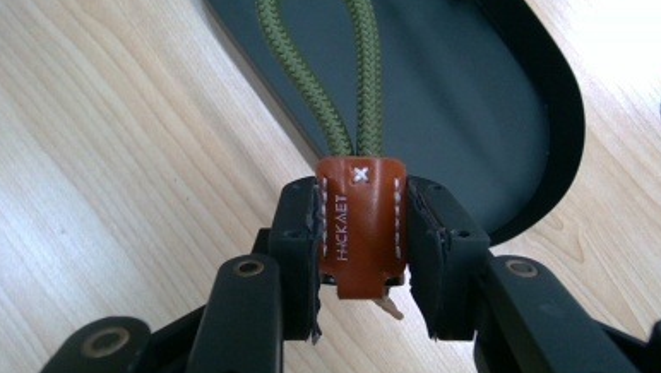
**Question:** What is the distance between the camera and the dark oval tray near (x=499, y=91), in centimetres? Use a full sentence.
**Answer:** Measured from the camera, the dark oval tray near (x=499, y=91) is 24.6 cm away.

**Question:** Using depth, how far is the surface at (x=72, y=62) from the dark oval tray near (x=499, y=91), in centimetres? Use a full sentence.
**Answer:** The surface at (x=72, y=62) and the dark oval tray near (x=499, y=91) sit about 27.2 cm from each other.

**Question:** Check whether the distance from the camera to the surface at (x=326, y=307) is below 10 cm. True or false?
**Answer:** false

